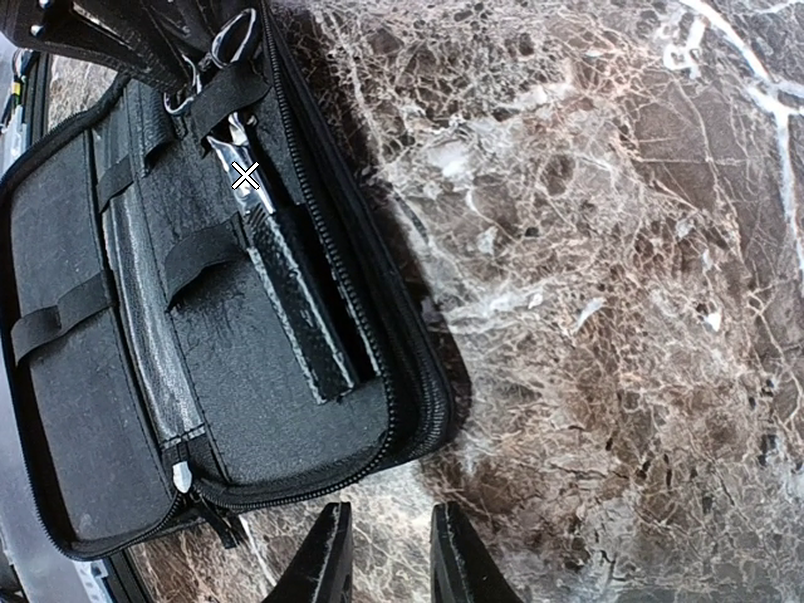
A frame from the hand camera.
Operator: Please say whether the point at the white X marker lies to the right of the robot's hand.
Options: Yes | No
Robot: No
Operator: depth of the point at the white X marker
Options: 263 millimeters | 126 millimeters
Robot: 126 millimeters
